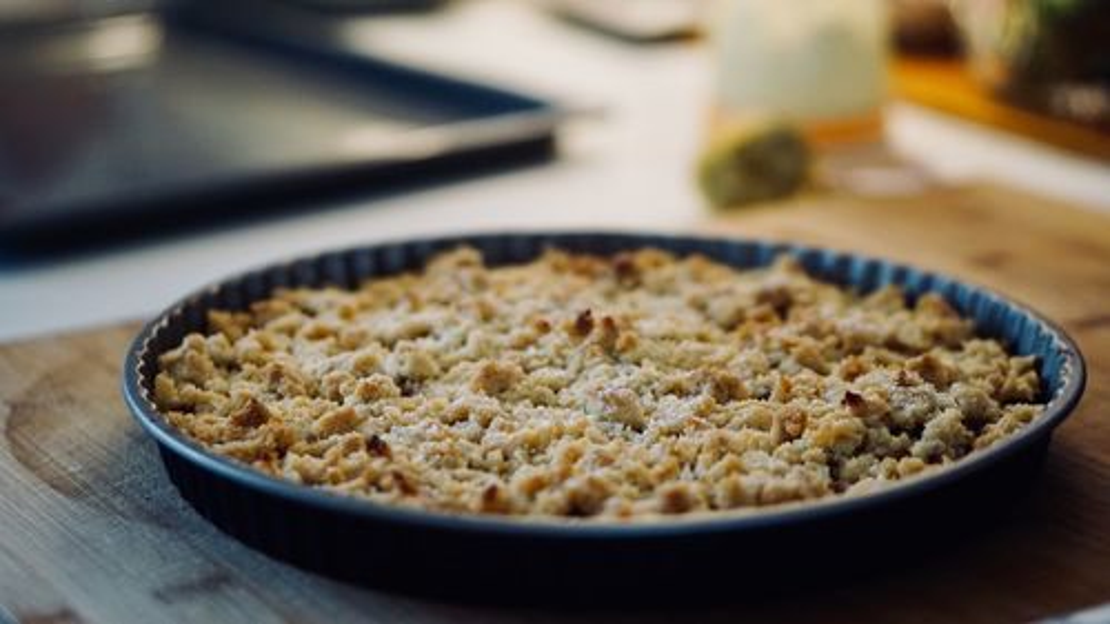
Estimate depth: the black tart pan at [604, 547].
729 mm.
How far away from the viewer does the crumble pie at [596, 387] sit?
848 mm.
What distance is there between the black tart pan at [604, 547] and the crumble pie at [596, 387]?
126 mm.
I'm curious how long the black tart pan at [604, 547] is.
239 mm.
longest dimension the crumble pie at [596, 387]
275 mm.
